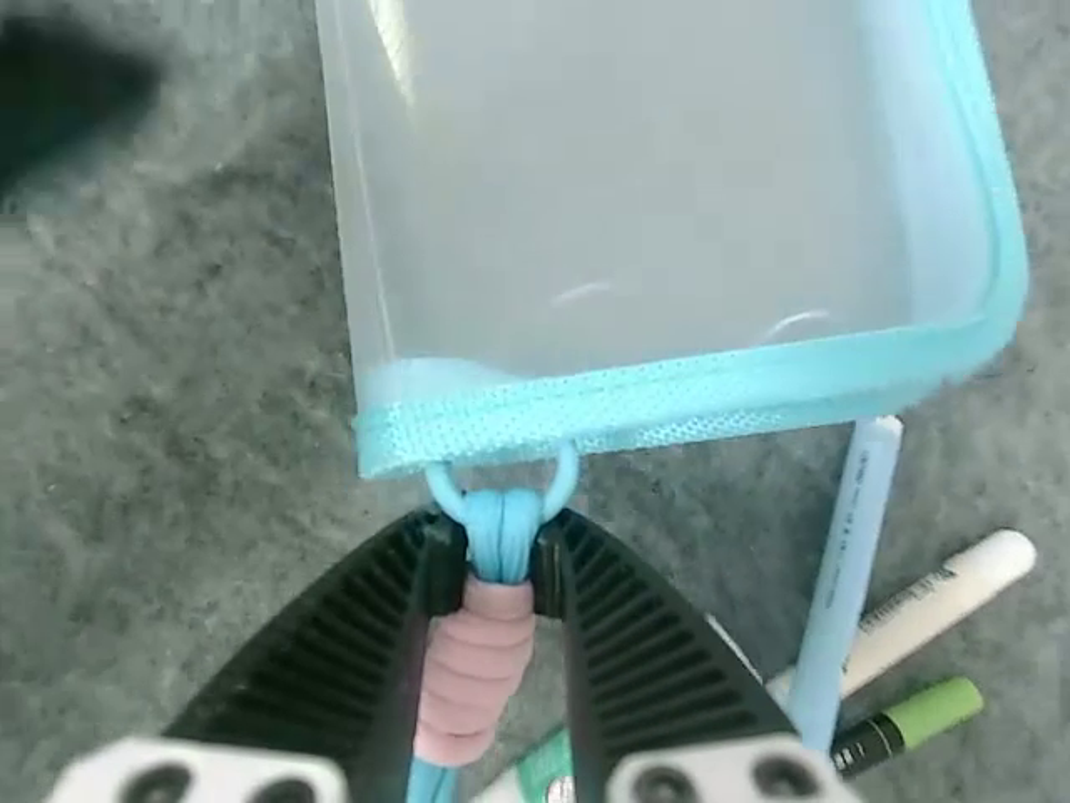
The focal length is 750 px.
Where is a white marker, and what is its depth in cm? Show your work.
Position in the image: (937, 604)
Edges: (846, 663), (1028, 539)
Span in pixels = √((1028 - 846)² + (663 - 539)²) = 220 px
True span ≈ 5.6 cm
Distance from the camera = focal length · true span / span in pixels = 750 · 5.6 / 220 = 19.1 cm
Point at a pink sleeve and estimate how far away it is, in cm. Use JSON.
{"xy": [473, 661], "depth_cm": 12.9}
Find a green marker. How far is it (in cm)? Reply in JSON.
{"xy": [912, 720], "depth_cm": 18.9}
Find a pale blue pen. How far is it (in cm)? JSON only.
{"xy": [845, 569], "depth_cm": 17.9}
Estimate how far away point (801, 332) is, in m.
0.17
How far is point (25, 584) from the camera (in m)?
0.17
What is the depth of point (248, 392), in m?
0.18
